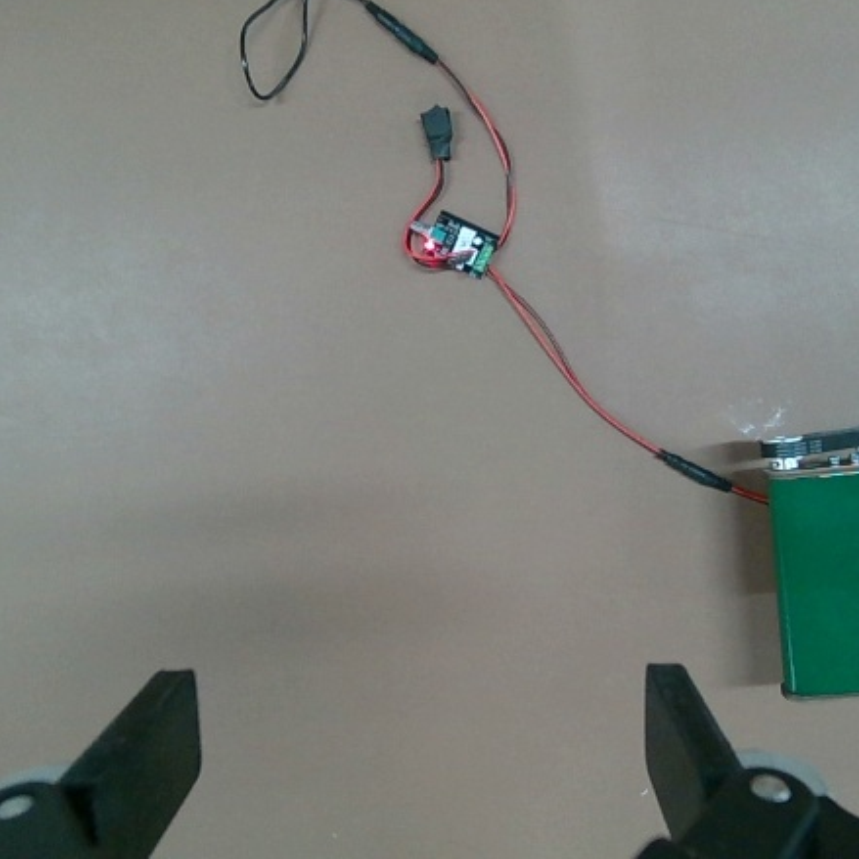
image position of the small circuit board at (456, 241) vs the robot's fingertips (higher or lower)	higher
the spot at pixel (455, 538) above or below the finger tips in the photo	above
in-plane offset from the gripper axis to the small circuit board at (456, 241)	left: 0.3 centimeters; up: 14.3 centimeters
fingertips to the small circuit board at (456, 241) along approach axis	41.5 centimeters
